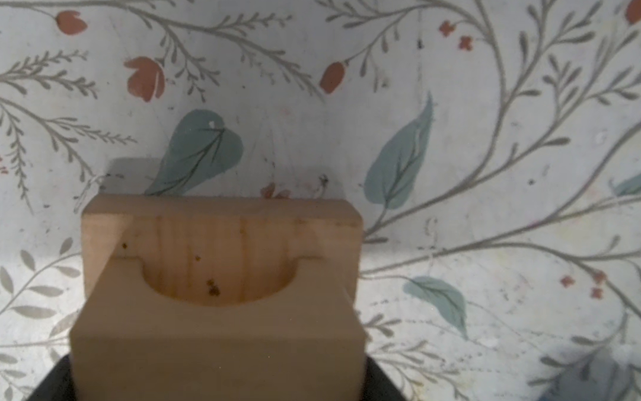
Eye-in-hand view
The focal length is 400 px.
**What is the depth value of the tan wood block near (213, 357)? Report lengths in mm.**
79 millimeters

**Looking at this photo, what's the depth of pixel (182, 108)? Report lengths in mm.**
106 millimeters

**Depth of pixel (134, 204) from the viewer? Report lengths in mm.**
103 millimeters

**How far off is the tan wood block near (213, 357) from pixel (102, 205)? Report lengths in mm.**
51 millimeters

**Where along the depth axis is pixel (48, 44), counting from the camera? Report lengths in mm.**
91 millimeters

